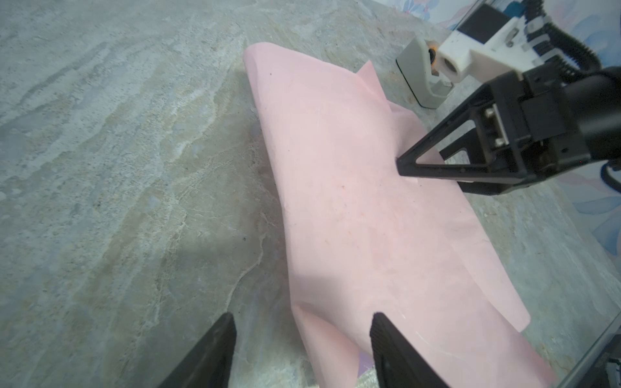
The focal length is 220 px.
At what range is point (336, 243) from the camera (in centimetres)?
14.1

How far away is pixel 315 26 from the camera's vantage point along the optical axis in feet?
1.217

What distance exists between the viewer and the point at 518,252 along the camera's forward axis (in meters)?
0.334

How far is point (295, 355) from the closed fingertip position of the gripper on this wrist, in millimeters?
99

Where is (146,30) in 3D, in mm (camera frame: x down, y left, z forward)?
(-172, 175, 239)

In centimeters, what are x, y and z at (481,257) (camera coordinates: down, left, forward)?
(4.7, -14.8, 18.3)

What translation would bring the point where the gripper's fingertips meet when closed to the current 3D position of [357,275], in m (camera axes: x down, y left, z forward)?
(-0.004, -0.033, 0.043)

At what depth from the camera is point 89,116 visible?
0.600 ft

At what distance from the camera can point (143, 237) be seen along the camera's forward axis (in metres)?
0.164

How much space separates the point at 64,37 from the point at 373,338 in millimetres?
337

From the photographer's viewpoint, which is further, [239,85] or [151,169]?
[239,85]

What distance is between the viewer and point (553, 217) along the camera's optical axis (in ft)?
1.384

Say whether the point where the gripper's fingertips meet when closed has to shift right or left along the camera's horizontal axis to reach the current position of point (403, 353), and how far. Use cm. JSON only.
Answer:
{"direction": "right", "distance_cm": 3.1}

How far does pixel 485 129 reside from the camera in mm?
152

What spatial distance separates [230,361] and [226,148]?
17.6cm

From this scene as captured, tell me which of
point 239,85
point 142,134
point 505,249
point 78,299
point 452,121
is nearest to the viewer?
point 78,299

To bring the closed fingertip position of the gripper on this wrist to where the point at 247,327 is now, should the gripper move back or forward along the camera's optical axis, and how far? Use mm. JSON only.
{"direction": "forward", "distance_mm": 70}

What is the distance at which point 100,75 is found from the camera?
20.0 cm

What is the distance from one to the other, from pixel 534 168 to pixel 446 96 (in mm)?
304

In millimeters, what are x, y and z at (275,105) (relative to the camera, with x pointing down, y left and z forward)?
(-65, 23, 164)

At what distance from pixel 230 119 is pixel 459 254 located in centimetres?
24.5

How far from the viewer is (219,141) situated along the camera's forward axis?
21.8cm

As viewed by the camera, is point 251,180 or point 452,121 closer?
point 452,121

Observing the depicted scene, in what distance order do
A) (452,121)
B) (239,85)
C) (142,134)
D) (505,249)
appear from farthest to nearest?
1. (505,249)
2. (239,85)
3. (142,134)
4. (452,121)

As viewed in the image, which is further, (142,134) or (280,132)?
(142,134)

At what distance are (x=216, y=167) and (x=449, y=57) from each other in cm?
22.8

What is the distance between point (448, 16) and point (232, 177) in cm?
81.0
